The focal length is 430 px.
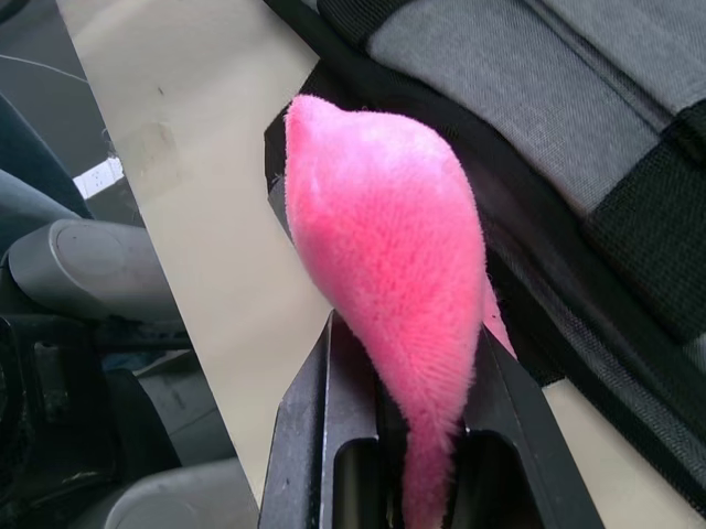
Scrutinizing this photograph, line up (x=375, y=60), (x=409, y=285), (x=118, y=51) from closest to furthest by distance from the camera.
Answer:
(x=409, y=285) < (x=375, y=60) < (x=118, y=51)

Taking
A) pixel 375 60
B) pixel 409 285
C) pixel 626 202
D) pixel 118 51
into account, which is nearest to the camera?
pixel 409 285

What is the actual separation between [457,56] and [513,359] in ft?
0.34

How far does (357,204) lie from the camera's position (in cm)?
6.0

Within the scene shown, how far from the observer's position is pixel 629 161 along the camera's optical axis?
0.11m

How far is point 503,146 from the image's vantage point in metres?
0.12

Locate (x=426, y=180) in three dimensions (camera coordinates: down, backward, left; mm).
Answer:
(-12, -62, -11)

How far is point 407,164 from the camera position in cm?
6.2

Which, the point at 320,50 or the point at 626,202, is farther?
the point at 320,50

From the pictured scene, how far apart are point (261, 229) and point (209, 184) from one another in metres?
0.04

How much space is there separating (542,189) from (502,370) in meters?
0.07

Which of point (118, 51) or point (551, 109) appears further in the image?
point (118, 51)

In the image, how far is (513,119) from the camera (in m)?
0.12

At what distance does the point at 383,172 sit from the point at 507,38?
0.10 m

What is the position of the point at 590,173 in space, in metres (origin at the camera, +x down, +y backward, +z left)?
(-0.024, -0.114, -0.064)

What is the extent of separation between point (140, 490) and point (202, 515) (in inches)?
1.73

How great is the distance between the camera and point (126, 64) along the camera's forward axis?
218 mm

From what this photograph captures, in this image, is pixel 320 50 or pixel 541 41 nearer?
pixel 541 41

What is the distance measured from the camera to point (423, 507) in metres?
0.06

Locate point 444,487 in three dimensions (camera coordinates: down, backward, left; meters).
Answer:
(0.032, -0.060, -0.013)

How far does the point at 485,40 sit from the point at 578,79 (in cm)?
3.0

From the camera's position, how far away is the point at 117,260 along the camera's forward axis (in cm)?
36.3

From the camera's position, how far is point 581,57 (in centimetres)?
12.0
